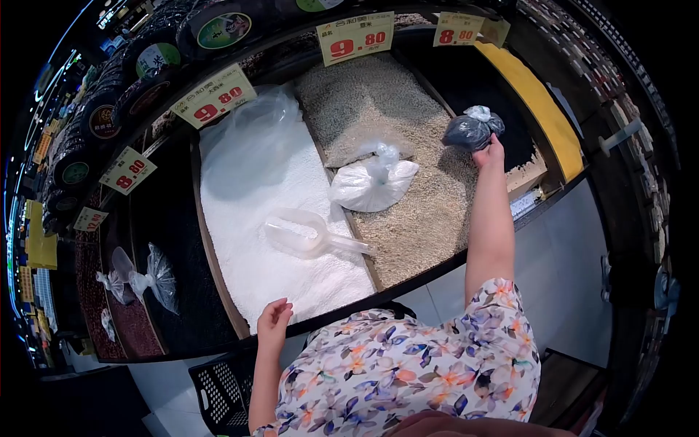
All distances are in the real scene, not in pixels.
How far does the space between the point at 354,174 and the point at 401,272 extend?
268 millimetres

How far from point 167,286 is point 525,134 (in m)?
1.364

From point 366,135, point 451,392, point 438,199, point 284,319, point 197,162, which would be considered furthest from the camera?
point 197,162

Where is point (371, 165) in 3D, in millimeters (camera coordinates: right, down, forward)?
(48, -120, 419)

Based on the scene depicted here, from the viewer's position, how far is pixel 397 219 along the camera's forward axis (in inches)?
21.12

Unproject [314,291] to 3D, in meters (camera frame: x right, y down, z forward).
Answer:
(-0.080, 0.160, 0.537)

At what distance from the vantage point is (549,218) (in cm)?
114.0

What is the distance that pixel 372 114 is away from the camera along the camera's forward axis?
1.861 feet

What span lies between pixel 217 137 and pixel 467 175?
80.9 cm

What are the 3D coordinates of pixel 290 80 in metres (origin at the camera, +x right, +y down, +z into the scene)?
(-0.193, -0.506, 0.632)

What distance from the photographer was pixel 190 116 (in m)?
0.455

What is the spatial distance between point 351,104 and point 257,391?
0.724m

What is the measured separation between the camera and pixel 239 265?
0.555 m

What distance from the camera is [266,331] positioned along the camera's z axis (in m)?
0.379

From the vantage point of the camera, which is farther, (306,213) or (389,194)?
(306,213)

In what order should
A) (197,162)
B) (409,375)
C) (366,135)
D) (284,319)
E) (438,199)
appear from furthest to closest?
(197,162)
(438,199)
(366,135)
(284,319)
(409,375)

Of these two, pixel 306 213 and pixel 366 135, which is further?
pixel 306 213

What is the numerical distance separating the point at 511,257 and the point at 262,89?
69.6 centimetres

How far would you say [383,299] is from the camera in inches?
21.21

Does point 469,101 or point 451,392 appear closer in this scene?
point 451,392

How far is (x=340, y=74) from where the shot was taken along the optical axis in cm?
57.4

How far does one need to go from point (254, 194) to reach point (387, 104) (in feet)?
1.551

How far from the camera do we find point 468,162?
56.3 centimetres
